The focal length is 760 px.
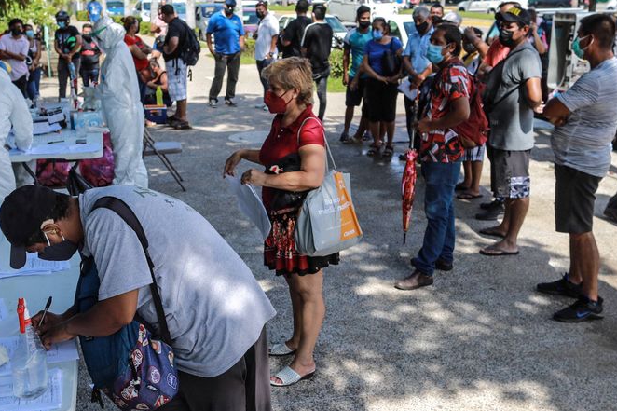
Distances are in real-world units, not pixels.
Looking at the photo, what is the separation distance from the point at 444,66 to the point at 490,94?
105cm

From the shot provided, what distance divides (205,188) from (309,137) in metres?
4.41

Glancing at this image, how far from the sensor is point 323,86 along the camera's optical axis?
10.5 metres

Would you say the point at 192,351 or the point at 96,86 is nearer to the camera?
the point at 192,351

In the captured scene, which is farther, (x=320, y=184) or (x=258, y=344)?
(x=320, y=184)

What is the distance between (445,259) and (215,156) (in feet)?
14.2

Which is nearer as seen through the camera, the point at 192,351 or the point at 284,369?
the point at 192,351

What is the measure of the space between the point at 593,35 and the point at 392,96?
4.38 m

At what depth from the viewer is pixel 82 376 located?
161 inches

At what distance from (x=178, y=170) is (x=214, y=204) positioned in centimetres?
153

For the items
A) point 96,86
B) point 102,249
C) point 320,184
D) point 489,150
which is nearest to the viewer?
point 102,249

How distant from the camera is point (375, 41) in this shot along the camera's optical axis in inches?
357

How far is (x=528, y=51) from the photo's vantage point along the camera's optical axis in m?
5.63

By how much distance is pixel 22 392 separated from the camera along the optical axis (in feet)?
7.80

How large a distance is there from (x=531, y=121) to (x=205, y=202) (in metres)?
3.15

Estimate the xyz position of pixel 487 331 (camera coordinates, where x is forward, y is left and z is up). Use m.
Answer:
(4.81, -1.11, -0.79)

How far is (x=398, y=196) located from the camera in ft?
25.1

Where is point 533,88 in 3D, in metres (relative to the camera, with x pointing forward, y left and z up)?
(5.49, -1.57, 0.82)

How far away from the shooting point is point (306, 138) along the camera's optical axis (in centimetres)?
364

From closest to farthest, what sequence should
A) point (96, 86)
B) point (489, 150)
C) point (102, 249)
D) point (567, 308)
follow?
point (102, 249) → point (567, 308) → point (489, 150) → point (96, 86)

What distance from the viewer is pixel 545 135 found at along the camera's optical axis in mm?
10820

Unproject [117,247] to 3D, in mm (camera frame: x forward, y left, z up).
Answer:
(2261, 577, -127)

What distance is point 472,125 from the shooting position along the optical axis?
5655 mm
